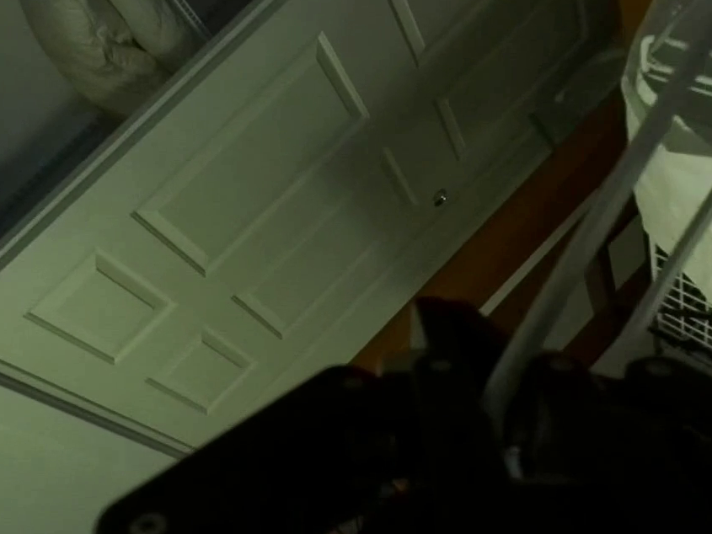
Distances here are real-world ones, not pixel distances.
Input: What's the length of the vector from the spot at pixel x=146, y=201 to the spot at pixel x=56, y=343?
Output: 0.40 meters
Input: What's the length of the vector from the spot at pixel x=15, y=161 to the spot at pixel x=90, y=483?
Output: 0.93 meters
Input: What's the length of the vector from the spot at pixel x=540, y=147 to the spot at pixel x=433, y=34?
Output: 0.67 meters
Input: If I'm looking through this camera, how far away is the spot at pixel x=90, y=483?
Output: 1.65 meters
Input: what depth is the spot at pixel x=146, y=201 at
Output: 1.33 meters
